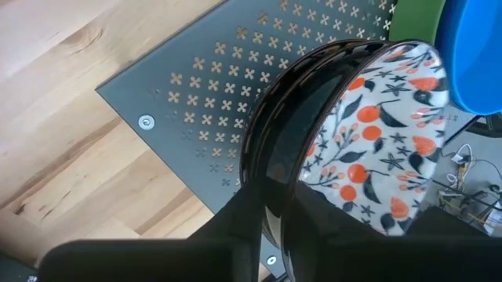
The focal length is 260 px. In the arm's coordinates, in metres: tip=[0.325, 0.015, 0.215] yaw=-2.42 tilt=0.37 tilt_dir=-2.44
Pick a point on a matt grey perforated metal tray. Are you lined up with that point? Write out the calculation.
Matt grey perforated metal tray: pixel (196, 82)
Going straight down, the gripper lands at: (224, 132)
Gap right in the image ≈ -0.017 m
Gap up in the image ≈ 0.035 m
Image right, in the arm's axes = (cos(yaw), sin(yaw)) = (cos(-2.42), sin(-2.42)) = (-0.751, -0.661)
Image up, in the arm's axes = (-sin(yaw), cos(yaw)) = (0.661, -0.751)
Move = gap right · image right + gap up · image up = -0.017 · (-0.751, -0.661) + 0.035 · (0.661, -0.751) = (0.036, -0.015) m
Target = tip + move = (0.325, 0.015) + (0.036, -0.015) = (0.361, 0.000) m
Length of the move = √(0.036² + (-0.015)²) = 0.039 m
Lined up (within 0.02 m)? 0.039 ≥ 0.02, so no
